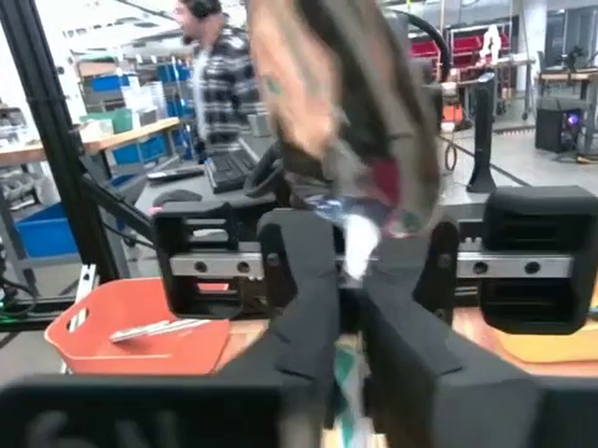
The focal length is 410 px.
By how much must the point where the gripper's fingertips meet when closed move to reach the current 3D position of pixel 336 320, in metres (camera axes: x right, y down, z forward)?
(-0.005, 0.001, -0.023)

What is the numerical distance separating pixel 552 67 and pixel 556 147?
40.38 inches

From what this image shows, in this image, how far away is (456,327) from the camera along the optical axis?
1.680 ft

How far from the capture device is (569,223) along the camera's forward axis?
157 millimetres

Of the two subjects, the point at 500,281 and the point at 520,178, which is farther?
the point at 520,178

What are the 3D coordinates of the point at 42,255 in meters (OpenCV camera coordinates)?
(-1.320, 0.164, 2.105)

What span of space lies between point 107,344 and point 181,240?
460 mm

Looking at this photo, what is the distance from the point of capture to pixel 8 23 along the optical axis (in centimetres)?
47.3

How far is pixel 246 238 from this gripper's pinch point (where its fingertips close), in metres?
0.096

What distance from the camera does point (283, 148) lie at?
10.1cm

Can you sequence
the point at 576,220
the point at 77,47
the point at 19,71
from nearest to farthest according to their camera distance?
the point at 576,220, the point at 19,71, the point at 77,47

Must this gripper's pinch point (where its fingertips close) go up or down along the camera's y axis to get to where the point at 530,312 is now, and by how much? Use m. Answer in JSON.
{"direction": "down", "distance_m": 0.020}

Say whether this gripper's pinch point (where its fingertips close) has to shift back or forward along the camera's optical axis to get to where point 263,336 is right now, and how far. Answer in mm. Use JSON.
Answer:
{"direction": "back", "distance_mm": 37}

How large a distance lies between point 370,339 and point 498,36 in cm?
561.6

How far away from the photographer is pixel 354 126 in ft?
0.285

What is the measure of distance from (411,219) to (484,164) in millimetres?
3721

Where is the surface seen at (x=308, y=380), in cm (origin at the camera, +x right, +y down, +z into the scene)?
(0.1, 2.3, 6.0)

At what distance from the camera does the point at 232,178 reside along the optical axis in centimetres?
104.4

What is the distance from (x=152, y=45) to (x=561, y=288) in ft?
16.204

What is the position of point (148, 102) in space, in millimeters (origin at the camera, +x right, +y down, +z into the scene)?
(-957, -776, 2604)

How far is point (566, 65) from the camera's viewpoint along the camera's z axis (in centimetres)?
442.2

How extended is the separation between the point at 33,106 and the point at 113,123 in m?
1.860

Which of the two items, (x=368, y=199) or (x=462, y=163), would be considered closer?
(x=368, y=199)

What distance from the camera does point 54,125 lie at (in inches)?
20.53

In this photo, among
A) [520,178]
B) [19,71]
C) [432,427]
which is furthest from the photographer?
[520,178]

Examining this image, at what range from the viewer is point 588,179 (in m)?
3.294
